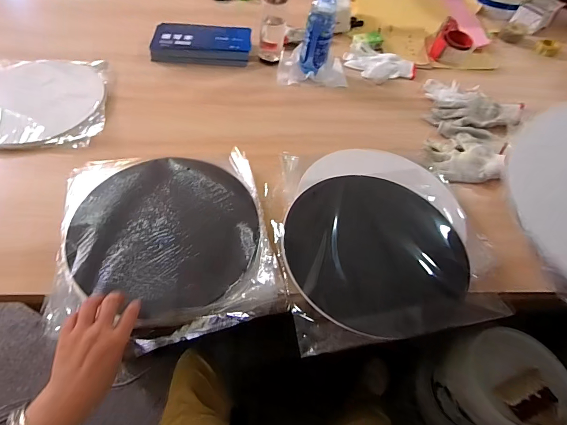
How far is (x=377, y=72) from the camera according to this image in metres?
0.90

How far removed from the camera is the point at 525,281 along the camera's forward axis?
626 millimetres

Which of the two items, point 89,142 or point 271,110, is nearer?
point 89,142

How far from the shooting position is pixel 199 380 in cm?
66.1

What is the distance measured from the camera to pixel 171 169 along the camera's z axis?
23.40 inches

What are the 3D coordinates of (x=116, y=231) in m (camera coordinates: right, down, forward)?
(-0.266, 0.030, 0.502)

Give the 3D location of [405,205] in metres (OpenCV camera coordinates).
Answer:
(0.229, -0.013, 0.652)

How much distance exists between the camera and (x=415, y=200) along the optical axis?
65.2cm

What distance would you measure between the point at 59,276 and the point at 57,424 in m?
0.21

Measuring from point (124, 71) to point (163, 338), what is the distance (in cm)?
69.5

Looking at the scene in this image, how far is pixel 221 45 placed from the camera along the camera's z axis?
2.849 ft

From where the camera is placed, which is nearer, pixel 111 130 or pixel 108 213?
pixel 108 213

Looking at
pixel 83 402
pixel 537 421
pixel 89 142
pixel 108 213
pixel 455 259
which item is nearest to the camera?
pixel 83 402

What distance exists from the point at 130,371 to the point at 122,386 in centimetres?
4.8

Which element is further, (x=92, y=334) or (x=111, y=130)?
(x=111, y=130)

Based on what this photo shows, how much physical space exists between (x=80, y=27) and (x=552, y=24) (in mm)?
1686

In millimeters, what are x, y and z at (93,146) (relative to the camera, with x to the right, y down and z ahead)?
(-399, -140, 659)

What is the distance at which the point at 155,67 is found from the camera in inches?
33.48

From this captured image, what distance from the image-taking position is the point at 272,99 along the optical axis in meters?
0.84

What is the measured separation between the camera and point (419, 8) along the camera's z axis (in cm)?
115.0

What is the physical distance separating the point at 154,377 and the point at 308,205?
0.89 m

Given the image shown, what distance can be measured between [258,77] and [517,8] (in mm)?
937

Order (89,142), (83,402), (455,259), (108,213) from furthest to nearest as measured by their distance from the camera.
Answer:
(89,142) > (455,259) > (108,213) > (83,402)
